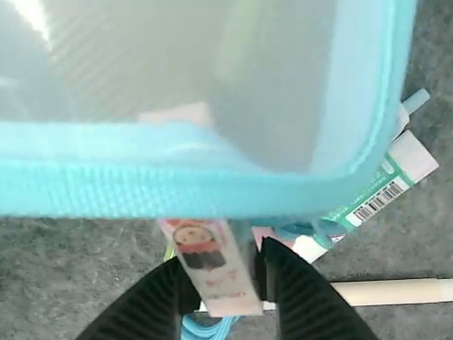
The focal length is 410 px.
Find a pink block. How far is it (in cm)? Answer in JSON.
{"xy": [208, 263], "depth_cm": 11.0}
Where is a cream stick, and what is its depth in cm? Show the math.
Pixel: (398, 291)
Opposite edges: (399, 280), (400, 304)
Size in the image = √((400 - 399)² + (304 - 280)²) = 24 px
Actual size ≈ 1.3 cm
Depth = focal length × actual size / size in the image = 410 × 1.3 / 24 = 22.2 cm
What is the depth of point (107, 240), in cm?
20.4
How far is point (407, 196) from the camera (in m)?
0.189
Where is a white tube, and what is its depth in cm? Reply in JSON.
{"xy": [389, 180], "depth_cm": 16.7}
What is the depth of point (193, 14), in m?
0.155
